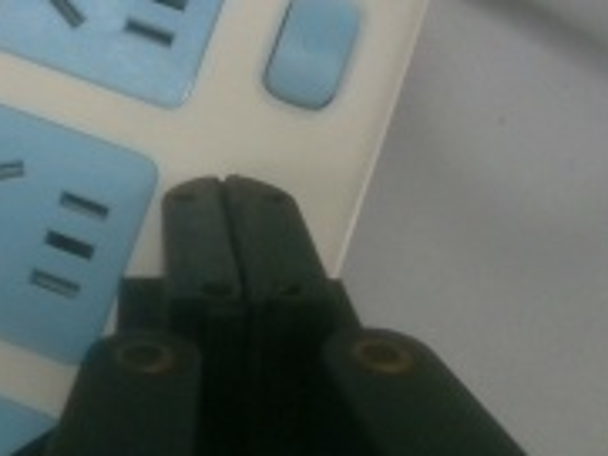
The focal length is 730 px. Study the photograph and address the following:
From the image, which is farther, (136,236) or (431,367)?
(136,236)

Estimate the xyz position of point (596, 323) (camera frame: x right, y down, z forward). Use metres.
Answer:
(0.055, 0.018, 0.156)

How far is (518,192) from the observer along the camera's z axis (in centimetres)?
15.5

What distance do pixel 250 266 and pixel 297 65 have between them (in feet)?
0.157

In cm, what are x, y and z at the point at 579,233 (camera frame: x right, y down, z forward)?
(5.3, 0.1, 15.7)

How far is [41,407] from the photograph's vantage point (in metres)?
0.106

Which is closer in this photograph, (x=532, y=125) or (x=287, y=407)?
(x=287, y=407)

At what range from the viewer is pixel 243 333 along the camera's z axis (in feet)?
0.250

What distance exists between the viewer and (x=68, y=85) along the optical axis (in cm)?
11.0

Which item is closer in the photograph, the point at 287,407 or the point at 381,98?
the point at 287,407

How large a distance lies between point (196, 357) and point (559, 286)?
10.3 centimetres

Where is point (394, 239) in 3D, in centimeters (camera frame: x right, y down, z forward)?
(1.7, 0.2, 14.9)

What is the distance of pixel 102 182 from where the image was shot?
0.110m

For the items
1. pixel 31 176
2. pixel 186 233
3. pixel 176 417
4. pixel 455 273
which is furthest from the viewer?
pixel 455 273

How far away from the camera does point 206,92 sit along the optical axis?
11.4 cm

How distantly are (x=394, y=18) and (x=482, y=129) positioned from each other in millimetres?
41

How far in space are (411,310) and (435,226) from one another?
0.017m

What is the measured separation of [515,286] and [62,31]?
99 mm

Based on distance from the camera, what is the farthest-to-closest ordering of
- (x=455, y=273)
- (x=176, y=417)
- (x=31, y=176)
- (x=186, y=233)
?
(x=455, y=273)
(x=31, y=176)
(x=186, y=233)
(x=176, y=417)

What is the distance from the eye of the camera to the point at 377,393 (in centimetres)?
6.9

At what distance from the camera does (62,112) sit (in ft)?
0.359

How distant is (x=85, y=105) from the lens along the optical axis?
11.0 centimetres

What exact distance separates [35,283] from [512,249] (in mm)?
93
